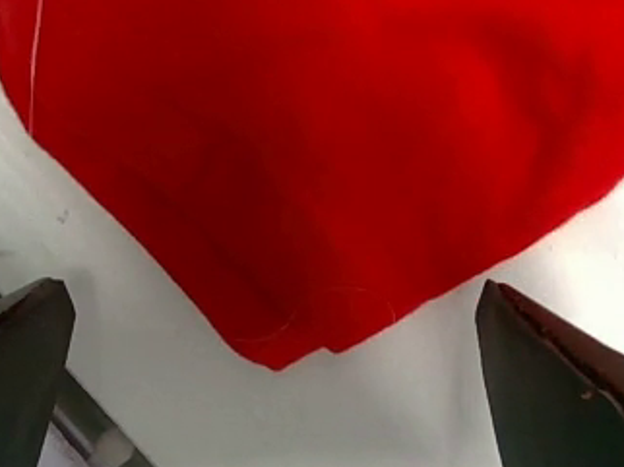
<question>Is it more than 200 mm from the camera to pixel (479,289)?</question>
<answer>No</answer>
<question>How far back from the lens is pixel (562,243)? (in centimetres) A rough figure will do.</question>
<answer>It's roughly 16 cm from the lens.</answer>
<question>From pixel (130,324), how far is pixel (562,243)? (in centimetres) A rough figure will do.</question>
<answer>10 cm or so.</answer>
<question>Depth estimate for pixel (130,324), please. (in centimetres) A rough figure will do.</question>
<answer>Approximately 17 cm.</answer>
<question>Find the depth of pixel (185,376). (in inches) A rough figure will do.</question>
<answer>I'd say 7 in.</answer>
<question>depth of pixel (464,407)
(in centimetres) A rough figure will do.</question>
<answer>That's 18 cm.</answer>
